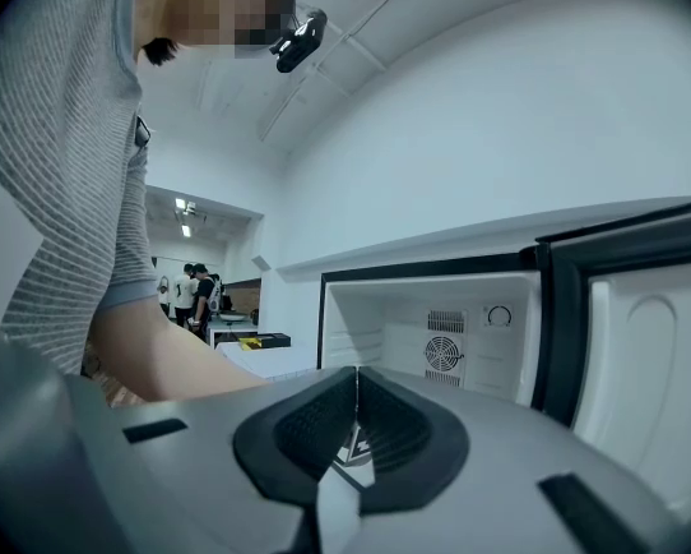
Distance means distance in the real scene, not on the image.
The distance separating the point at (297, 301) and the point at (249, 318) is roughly 151 cm.
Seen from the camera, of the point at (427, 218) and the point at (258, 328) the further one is the point at (258, 328).
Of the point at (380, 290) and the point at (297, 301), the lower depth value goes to the point at (380, 290).
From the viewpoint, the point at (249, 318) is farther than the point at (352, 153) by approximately 151 cm.
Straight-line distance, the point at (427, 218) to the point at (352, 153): 92 cm.
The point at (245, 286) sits 327 cm from the camera.
